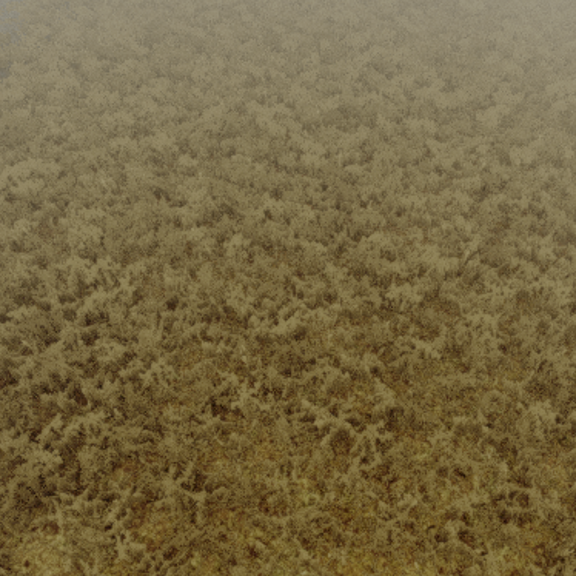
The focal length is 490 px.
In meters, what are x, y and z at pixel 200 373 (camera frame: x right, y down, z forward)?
(-1.21, 1.23, 7.23)

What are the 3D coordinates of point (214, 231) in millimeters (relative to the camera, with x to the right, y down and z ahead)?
(-1411, -1117, 10123)

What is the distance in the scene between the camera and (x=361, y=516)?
237 inches

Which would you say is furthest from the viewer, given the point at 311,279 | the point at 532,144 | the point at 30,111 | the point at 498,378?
the point at 30,111

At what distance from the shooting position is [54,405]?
758 cm

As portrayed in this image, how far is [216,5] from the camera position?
60.7ft

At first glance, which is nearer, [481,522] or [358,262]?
[481,522]

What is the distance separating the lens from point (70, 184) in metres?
10.8

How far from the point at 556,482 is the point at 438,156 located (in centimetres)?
761

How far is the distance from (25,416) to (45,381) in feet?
2.07

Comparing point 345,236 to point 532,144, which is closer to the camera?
point 345,236

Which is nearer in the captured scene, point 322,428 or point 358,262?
point 322,428

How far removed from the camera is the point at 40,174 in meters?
11.5

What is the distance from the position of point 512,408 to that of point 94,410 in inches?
236

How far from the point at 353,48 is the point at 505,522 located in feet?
49.5

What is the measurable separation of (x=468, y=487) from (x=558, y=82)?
40.6ft

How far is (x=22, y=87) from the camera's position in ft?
46.0

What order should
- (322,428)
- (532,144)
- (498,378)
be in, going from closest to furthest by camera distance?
(322,428) < (498,378) < (532,144)

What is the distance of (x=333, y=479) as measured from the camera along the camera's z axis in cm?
626

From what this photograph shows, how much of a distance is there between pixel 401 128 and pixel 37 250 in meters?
8.69

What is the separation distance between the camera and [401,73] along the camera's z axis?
49.1ft

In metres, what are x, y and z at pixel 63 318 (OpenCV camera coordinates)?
(-3.61, 0.50, 8.53)

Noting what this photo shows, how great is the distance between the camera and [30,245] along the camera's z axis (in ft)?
32.4
